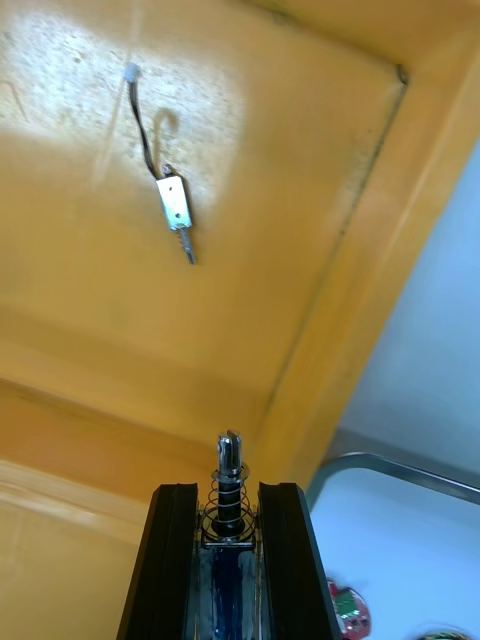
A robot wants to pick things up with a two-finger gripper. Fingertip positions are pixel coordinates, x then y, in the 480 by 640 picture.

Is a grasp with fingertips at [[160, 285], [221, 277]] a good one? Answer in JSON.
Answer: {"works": false, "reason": "misses"}

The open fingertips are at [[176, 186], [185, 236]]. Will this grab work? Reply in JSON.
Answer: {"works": false, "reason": "too_narrow"}

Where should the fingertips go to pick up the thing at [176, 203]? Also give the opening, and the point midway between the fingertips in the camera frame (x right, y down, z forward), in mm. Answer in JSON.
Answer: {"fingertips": [[156, 230], [210, 213]], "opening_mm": 35, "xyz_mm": [-29, -54, 239]}

